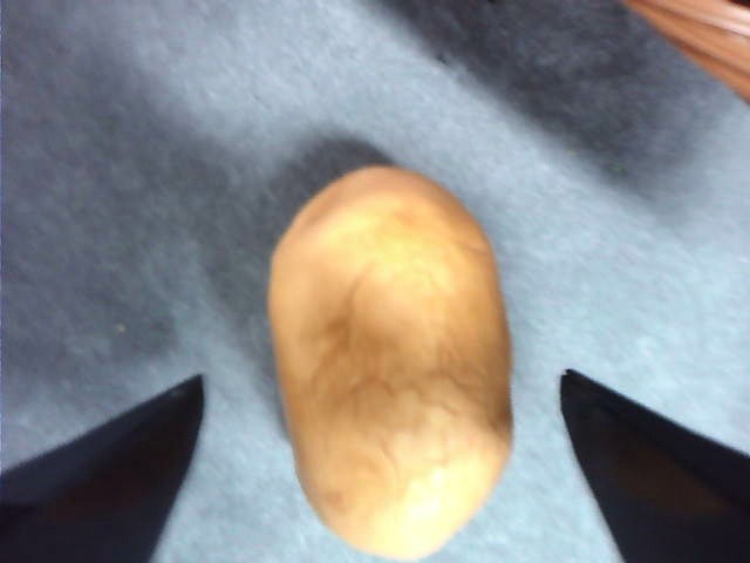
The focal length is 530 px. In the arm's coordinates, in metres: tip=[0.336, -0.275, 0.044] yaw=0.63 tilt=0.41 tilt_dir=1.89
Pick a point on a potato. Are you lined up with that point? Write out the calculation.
Potato: at (394, 365)
Where the gripper would land: (383, 389)
Error right in the image ≈ -0.001 m
Error up in the image ≈ 0.009 m
Image right, in the arm's axes = (cos(yaw), sin(yaw)) = (cos(0.63), sin(0.63)) = (0.808, 0.589)
Image up, in the arm's axes = (-sin(yaw), cos(yaw)) = (-0.589, 0.808)
Move = error right · image right + error up · image up = -0.001 · (0.808, 0.589) + 0.009 · (-0.589, 0.808) = (-0.006, 0.007) m
Goal = tip + move = (0.336, -0.275) + (-0.006, 0.007) = (0.330, -0.268) m
Length of the move = √((-0.006)² + 0.007²) = 0.009 m
Lined up (within 0.02 m)? 0.009 < 0.02, so yes
